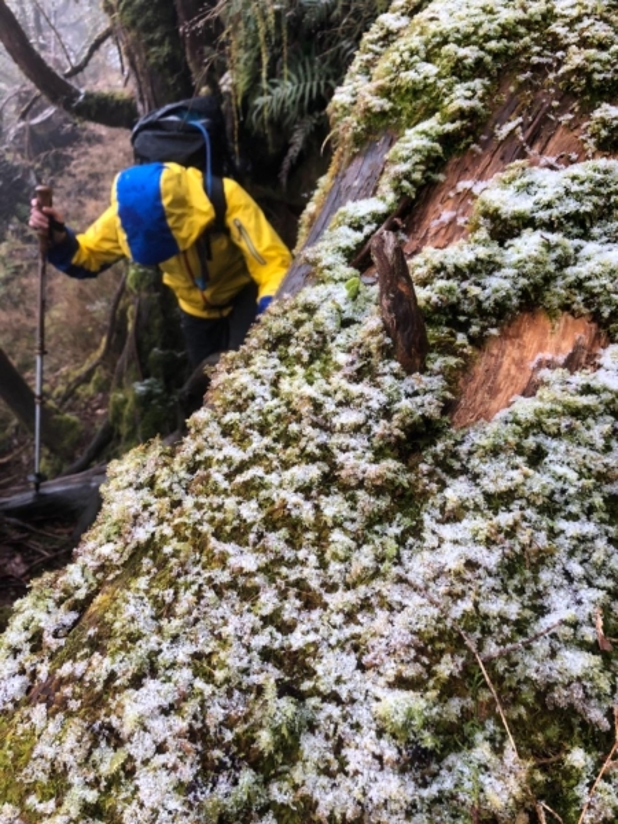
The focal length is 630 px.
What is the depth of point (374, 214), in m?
1.232
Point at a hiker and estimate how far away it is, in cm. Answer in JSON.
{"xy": [181, 230], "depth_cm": 214.0}
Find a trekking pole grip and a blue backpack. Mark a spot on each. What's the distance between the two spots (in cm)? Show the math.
Trekking pole grip: at (43, 202), depth ≈ 233.1 cm
Blue backpack: at (190, 144), depth ≈ 216.4 cm
Offset in the image plane ≈ 59.6 cm
Depth offset = 233.1 − 216.4 = 16.7 cm
Distance = √(offset in the image plane² + depth offset²) = √(59.6² + 16.7²) = 61.9 cm
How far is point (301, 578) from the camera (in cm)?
95.2
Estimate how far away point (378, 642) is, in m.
0.899
